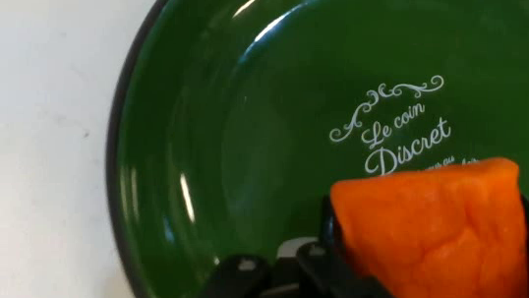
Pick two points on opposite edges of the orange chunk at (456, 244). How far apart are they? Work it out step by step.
True span ≈ 4.6 cm
Edges: (353, 260), (527, 234)
Span in pixels = √((527 - 353)² + (260 - 234)²) = 176 px
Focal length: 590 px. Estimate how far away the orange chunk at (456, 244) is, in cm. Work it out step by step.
Depth = focal length × true span / span in pixels = 590 × 4.6 / 176 = 15.4 cm
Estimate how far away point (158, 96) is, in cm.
23.5
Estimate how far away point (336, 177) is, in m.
0.244
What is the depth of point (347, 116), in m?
0.249
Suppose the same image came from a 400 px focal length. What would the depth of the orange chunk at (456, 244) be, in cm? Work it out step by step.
Depth = focal length × true span / span in pixels = 400 × 4.6 / 176 = 10.5 cm
